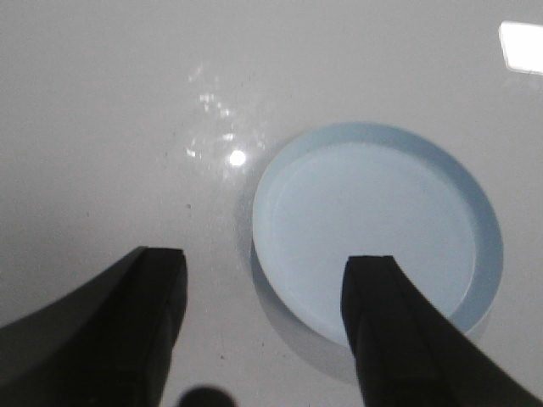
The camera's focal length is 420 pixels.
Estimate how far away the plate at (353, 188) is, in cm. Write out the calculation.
Real size: about 19.0 cm
Edges: (254, 244), (496, 217)
Apparent size = sqrt((496 - 254)^2 + (244 - 217)^2) = 244 px
Depth = focal length * real size / apparent size = 420 * 19.0 / 244 = 32.7 cm
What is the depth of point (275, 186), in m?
0.338
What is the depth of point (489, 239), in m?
0.326
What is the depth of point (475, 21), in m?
0.449
